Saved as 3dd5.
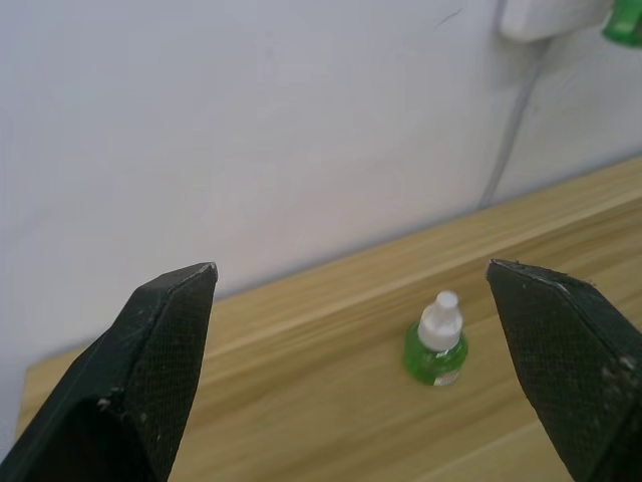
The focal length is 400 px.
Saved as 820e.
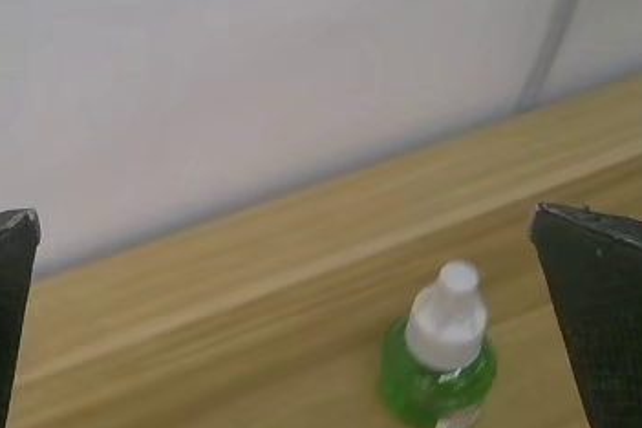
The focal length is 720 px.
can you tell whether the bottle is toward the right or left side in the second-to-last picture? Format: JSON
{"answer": "right"}

